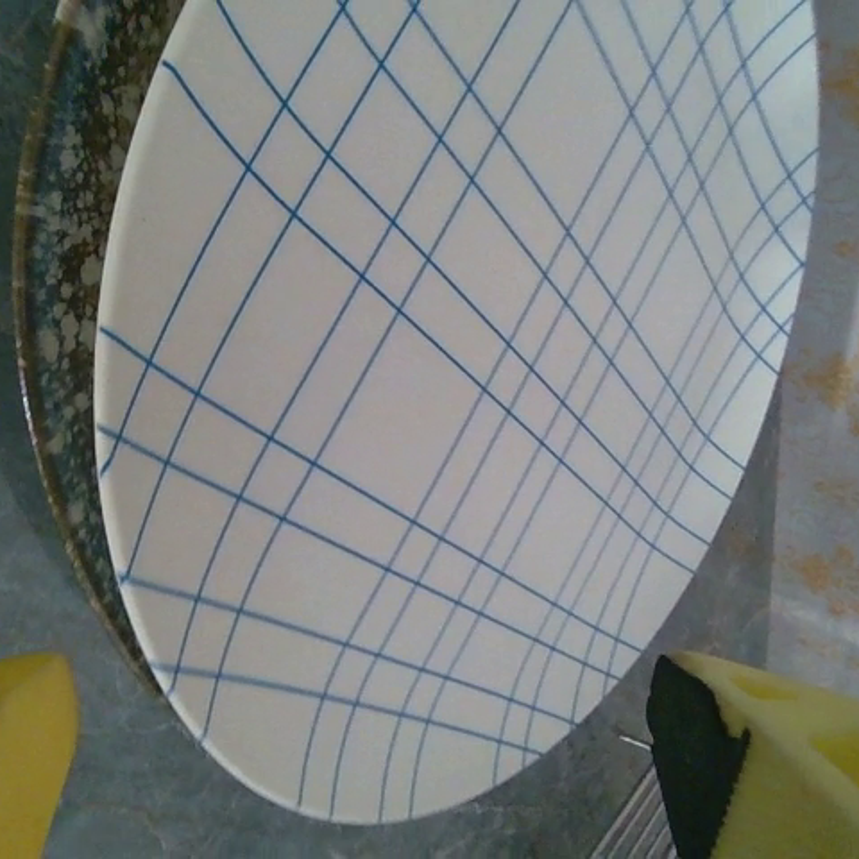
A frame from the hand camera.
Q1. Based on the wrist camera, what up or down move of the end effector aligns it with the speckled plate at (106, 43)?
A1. Shift 79 millimeters up to line up.

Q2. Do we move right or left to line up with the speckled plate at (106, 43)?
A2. Left, as far as I can tell.

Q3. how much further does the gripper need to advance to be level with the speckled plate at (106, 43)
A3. Close to 49 millimeters.

